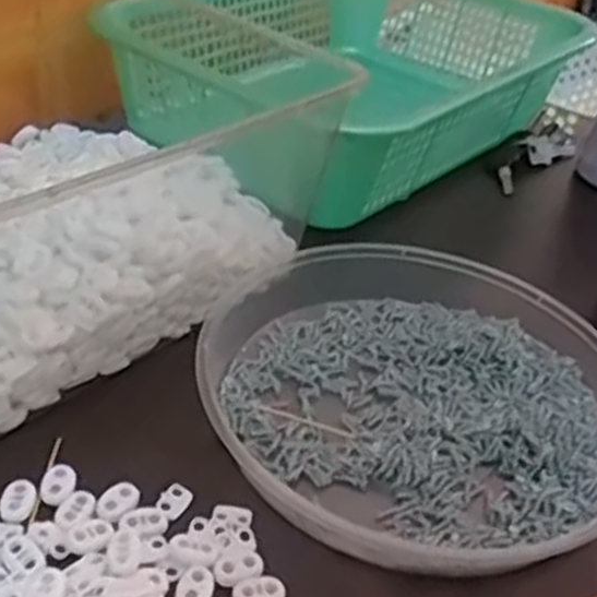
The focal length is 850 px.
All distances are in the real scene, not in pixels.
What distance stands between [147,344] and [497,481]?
0.204 m

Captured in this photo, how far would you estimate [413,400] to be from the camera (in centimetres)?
48.2

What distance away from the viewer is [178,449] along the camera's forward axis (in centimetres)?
43.4

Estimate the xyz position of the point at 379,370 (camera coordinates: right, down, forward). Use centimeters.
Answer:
(4.7, 4.2, 50.2)

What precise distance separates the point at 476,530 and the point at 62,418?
0.219m

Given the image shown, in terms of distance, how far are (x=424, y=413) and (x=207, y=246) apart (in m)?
0.154

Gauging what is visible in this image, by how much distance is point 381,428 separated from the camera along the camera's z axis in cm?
46.3

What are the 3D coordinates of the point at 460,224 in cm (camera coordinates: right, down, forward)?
(13.0, -6.0, 69.1)

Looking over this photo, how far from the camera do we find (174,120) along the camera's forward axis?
662 mm

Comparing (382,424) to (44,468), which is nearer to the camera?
(44,468)

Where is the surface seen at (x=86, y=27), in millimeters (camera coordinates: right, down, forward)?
(-172, -220, 685)

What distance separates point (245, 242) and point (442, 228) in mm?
232

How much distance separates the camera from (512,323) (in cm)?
53.5

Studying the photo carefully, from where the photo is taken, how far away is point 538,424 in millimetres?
466

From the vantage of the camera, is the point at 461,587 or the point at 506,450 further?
the point at 506,450

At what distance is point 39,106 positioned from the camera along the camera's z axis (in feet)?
2.302

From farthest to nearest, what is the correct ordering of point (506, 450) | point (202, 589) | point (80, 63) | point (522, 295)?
point (80, 63)
point (522, 295)
point (506, 450)
point (202, 589)

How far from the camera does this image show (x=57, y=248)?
1.508ft

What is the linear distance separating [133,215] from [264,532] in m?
0.200

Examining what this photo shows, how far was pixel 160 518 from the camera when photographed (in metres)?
0.393

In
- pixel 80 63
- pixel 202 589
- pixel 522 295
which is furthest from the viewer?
pixel 80 63

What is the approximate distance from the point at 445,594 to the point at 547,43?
0.587 metres

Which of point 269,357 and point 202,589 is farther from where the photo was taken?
point 269,357
